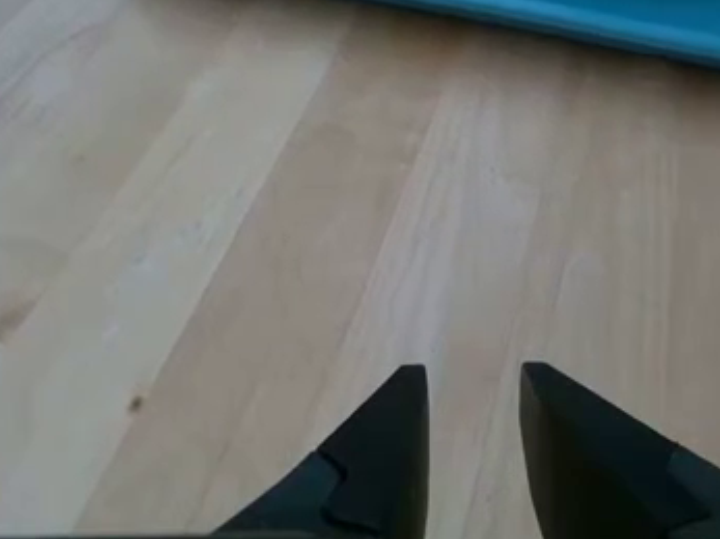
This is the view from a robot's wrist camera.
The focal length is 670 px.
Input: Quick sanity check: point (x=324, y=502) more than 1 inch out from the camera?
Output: yes
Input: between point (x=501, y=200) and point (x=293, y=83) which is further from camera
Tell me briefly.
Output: Probably point (x=293, y=83).
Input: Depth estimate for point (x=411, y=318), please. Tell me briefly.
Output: About 8.1 inches.
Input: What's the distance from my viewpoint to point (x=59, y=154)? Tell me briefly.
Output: Depth: 9.8 inches.
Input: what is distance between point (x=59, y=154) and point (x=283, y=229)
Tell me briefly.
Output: ~3.6 inches
